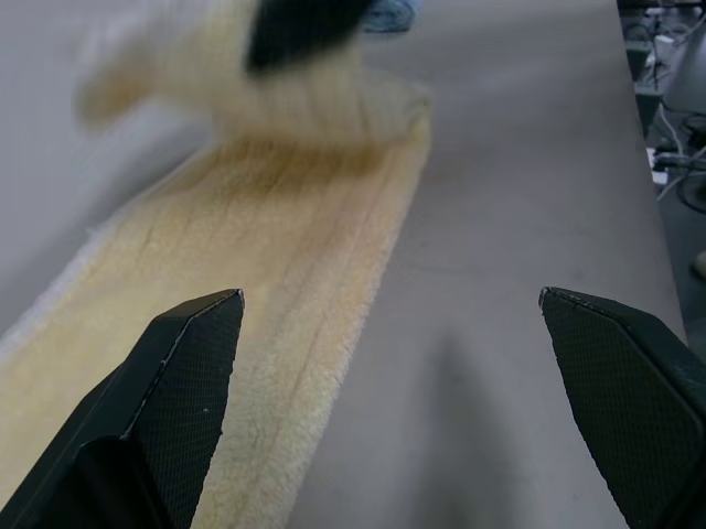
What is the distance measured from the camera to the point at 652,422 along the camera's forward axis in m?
0.065

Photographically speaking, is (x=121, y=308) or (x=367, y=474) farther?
(x=121, y=308)

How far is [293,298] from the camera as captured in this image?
0.162 m

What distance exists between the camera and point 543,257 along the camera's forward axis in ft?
0.541

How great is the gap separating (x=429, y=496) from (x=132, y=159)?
0.241 m

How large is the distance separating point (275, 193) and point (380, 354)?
100mm

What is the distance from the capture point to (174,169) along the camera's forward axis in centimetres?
23.7

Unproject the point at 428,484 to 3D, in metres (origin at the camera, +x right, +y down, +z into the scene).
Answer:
(0.020, 0.059, 0.117)

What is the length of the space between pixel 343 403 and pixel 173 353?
76mm

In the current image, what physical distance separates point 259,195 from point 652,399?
17.5cm

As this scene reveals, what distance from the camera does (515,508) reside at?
110 mm

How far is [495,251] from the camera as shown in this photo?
0.556ft

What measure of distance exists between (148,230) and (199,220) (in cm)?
2.6

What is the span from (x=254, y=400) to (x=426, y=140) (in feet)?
0.504

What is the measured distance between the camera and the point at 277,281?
6.64 inches

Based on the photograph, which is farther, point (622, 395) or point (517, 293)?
point (517, 293)

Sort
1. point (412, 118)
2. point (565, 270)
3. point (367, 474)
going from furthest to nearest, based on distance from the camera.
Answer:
point (412, 118)
point (565, 270)
point (367, 474)

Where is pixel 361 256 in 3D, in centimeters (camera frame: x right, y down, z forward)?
(0.3, -0.4, 17.4)

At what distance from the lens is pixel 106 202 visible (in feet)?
0.747

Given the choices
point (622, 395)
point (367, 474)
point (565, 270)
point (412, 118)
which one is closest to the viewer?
point (622, 395)

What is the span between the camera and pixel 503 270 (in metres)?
0.163

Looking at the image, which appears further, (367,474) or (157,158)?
(157,158)

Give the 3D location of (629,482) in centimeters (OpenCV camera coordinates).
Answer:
(4.5, 3.5, 6.9)
